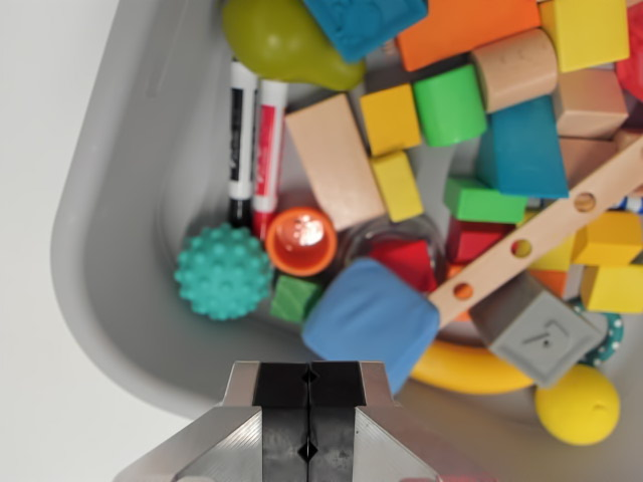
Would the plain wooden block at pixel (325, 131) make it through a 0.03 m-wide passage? No
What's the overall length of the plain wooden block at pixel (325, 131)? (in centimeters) 9.0 cm
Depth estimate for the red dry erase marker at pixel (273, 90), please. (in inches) 13.8 in
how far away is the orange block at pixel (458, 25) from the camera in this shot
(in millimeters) 334 mm
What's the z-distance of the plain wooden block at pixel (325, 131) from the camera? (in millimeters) 354 mm
